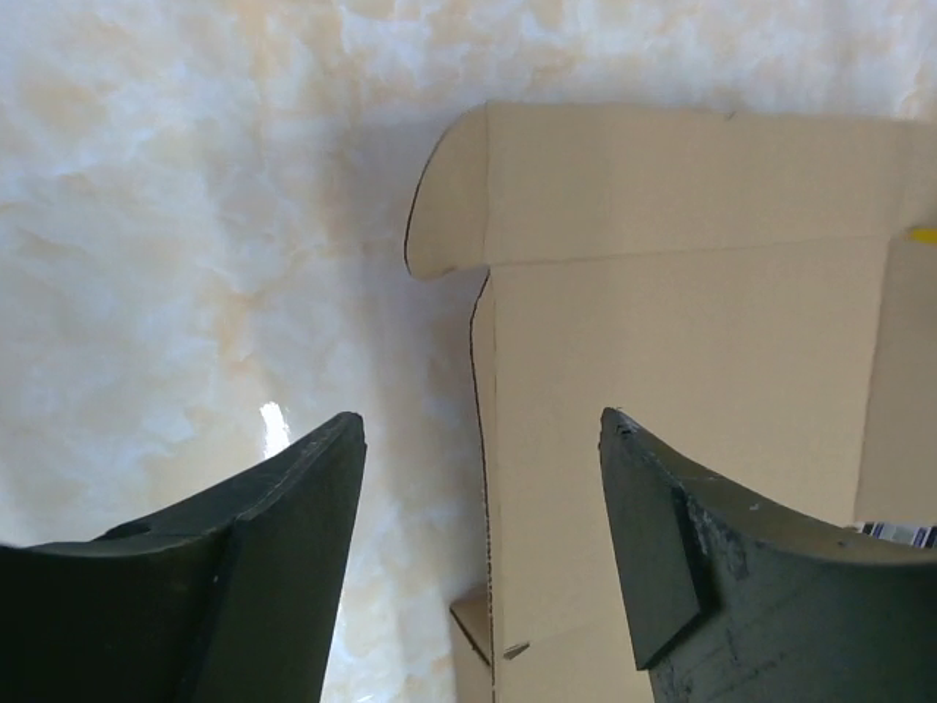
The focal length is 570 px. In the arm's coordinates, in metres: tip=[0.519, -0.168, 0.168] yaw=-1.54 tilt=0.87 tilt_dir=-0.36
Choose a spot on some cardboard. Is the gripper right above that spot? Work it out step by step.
Cardboard: at (713, 274)
Where the gripper would land: (361, 369)
Gap right in the image ~ 0.156 m
Gap up in the image ~ 0.045 m
Image right, in the arm's axes = (cos(yaw), sin(yaw)) = (cos(-1.54), sin(-1.54)) = (0.031, -1.000)
Image up, in the arm's axes = (-sin(yaw), cos(yaw)) = (1.000, 0.031)
Move = gap right * image right + gap up * image up = 0.156 * (0.031, -1.000) + 0.045 * (1.000, 0.031) = (0.050, -0.155) m
Target = tip + move = (0.519, -0.168) + (0.050, -0.155) = (0.569, -0.323) m
Distance to move = sqrt(0.050**2 + (-0.155)**2) = 0.163 m
Lined up (within 0.02 m)? 0.163 >= 0.02, so no
